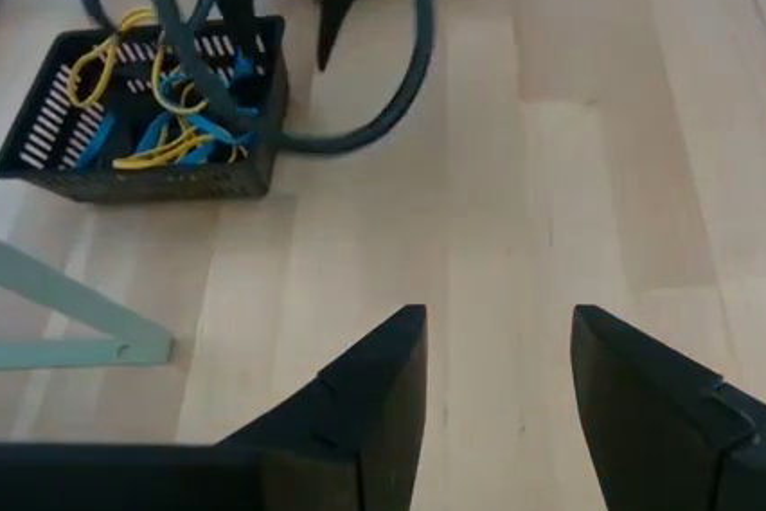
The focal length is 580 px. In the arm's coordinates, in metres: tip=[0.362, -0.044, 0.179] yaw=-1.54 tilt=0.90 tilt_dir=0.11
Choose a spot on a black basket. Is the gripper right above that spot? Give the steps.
Black basket: at (53, 128)
Where the gripper would land: (511, 481)
Offset right in the picture ~ -0.272 m
Offset up in the picture ~ 0.201 m
Picture right, in the arm's axes = (cos(yaw), sin(yaw)) = (cos(-1.54), sin(-1.54)) = (0.031, -1.000)
Picture up, in the arm's axes = (-sin(yaw), cos(yaw)) = (1.000, 0.031)
Move = offset right * picture right + offset up * picture up = -0.272 * (0.031, -1.000) + 0.201 * (1.000, 0.031) = (0.193, 0.278) m
New position = tip + move = (0.362, -0.044) + (0.193, 0.278) = (0.555, 0.234) m
Distance to move = sqrt(0.193**2 + 0.278**2) = 0.338 m
Lined up (within 0.02 m)? 0.338 >= 0.02, so no
